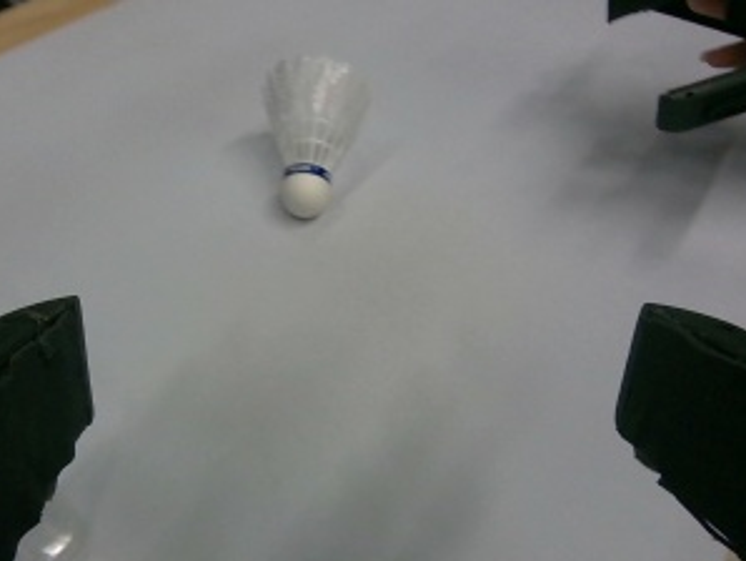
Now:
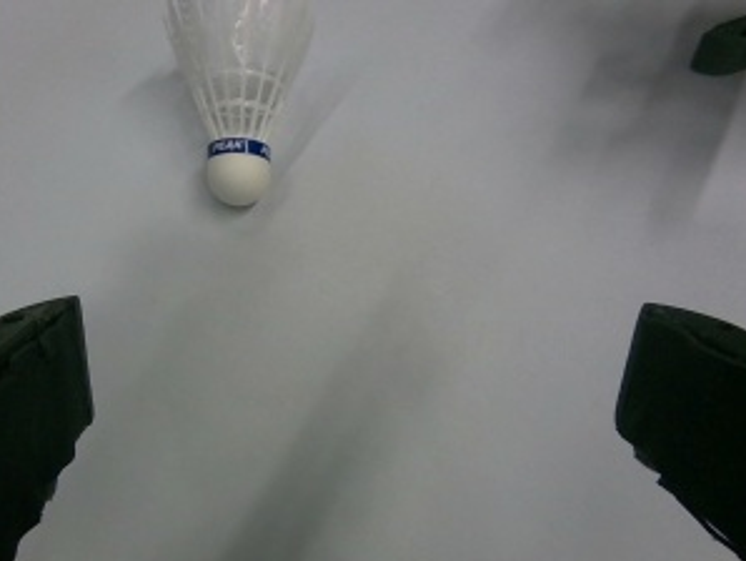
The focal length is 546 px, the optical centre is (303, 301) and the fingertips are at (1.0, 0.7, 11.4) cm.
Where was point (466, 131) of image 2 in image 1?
[488, 183]
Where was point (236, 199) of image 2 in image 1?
[302, 209]
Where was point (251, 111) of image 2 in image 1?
[320, 147]
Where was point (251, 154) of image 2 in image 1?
[317, 175]
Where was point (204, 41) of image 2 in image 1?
[290, 98]
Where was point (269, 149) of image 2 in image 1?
[331, 176]
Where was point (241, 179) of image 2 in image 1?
[307, 193]
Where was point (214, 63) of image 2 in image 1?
[295, 113]
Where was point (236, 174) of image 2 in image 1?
[304, 188]
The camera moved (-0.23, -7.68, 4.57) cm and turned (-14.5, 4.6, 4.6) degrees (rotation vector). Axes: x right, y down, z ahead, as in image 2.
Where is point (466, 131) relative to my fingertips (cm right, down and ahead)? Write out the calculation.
Same point in image 1: (488, 183)
Lens distortion: small
Corrected for the turn = (488, 183) rotated by (14.5, -4.6, -4.6) degrees = (439, 17)
Parallax in y = 17 − 131 = -114 px
Pixels from centre = 17 − 301 = -284 px
Depth = (focal length × move down − pixels from centre × move ahead) ÷ parallax = (546 × (-7.68) − (-284) × 4.57) ÷ (-114) = (-4193.28 − (-1297.88)) ÷ (-114) = -2895.4 ÷ (-114) = 25.4 cm
Right of the camera = (x − centre x) × depth ÷ focal length = (466 − 303) × 25.4 ÷ 546 = 7.6 cm
Down from the camera = (y − centre y) × depth ÷ focal length = (131 − 301) × 25.4 ÷ 546 = -7.9 cm
Offset = (right, down, depth) − fingertips = (7.6, -7.9, 25.4) − (1.0, 0.7, 11.4) = (6.6, -8.6, 14.0) cm
Between the fingers? no
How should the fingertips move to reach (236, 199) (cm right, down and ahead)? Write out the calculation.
Same point in image 1: (302, 209)
Lens distortion: small
Corrected for the turn = (302, 209) rotated by (14.5, -4.6, -4.6) degrees = (242, 59)
Parallax in y = 59 − 199 = -140 px
Pixels from centre = 59 − 301 = -242 px
Depth = (focal length × move down − pixels from centre × move ahead) ÷ parallax = (546 × (-7.68) − (-242) × 4.57) ÷ (-140) = (-4193.28 − (-1105.94)) ÷ (-140) = -3087.34 ÷ (-140) = 22.1 cm
Right of the camera = (x − centre x) × depth ÷ focal length = (236 − 303) × 22.1 ÷ 546 = -2.7 cm
Down from the camera = (y − centre y) × depth ÷ focal length = (199 − 301) × 22.1 ÷ 546 = -4.1 cm
Offset = (right, down, depth) − fingertips = (-2.7, -4.1, 22.1) − (1.0, 0.7, 11.4) = (-3.7, -4.8, 10.7) cm
Between the fingers? no
